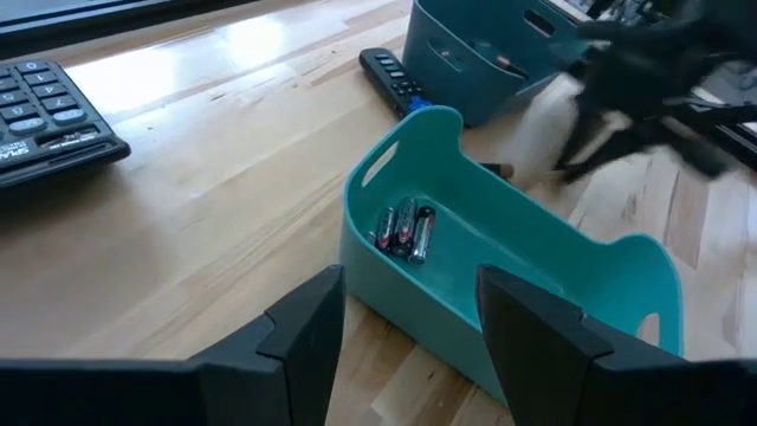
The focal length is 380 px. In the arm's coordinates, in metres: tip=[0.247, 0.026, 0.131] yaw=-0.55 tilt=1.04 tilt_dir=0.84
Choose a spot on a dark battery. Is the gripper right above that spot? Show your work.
Dark battery: pixel (385, 230)
Where the gripper would land: (324, 400)
Error right in the image: about 0.032 m
Error up in the image: about 0.117 m
Image right, in the arm's axes = (cos(yaw), sin(yaw)) = (cos(-0.55), sin(-0.55)) = (0.853, -0.523)
Image up, in the arm's axes = (-sin(yaw), cos(yaw)) = (0.523, 0.853)
Move = error right * image right + error up * image up = 0.032 * (0.853, -0.523) + 0.117 * (0.523, 0.853) = (0.088, 0.083) m
Target = tip + move = (0.247, 0.026) + (0.088, 0.083) = (0.335, 0.109) m
Distance to move = sqrt(0.088^2 + 0.083^2) = 0.121 m
Lined up (within 0.02 m)? 0.121 >= 0.02, so no
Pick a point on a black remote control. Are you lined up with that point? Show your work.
Black remote control: pixel (400, 90)
Where the gripper would land: (324, 400)
Error right in the image: about 0.043 m
Error up in the image: about 0.278 m
Image right, in the arm's axes = (cos(yaw), sin(yaw)) = (cos(-0.55), sin(-0.55)) = (0.853, -0.523)
Image up, in the arm's axes = (-sin(yaw), cos(yaw)) = (0.523, 0.853)
Move = error right * image right + error up * image up = 0.043 * (0.853, -0.523) + 0.278 * (0.523, 0.853) = (0.182, 0.215) m
Target = tip + move = (0.247, 0.026) + (0.182, 0.215) = (0.429, 0.241) m
Distance to move = sqrt(0.182^2 + 0.215^2) = 0.282 m
Lined up (within 0.02 m)? 0.282 >= 0.02, so no
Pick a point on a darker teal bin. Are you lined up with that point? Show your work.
Darker teal bin: pixel (466, 83)
Where the gripper would land: (324, 400)
Error right in the image: about 0.099 m
Error up in the image: about 0.271 m
Image right, in the arm's axes = (cos(yaw), sin(yaw)) = (cos(-0.55), sin(-0.55)) = (0.853, -0.523)
Image up, in the arm's axes = (-sin(yaw), cos(yaw)) = (0.523, 0.853)
Move = error right * image right + error up * image up = 0.099 * (0.853, -0.523) + 0.271 * (0.523, 0.853) = (0.226, 0.179) m
Target = tip + move = (0.247, 0.026) + (0.226, 0.179) = (0.473, 0.205) m
Distance to move = sqrt(0.226^2 + 0.179^2) = 0.288 m
Lined up (within 0.02 m)? 0.288 >= 0.02, so no
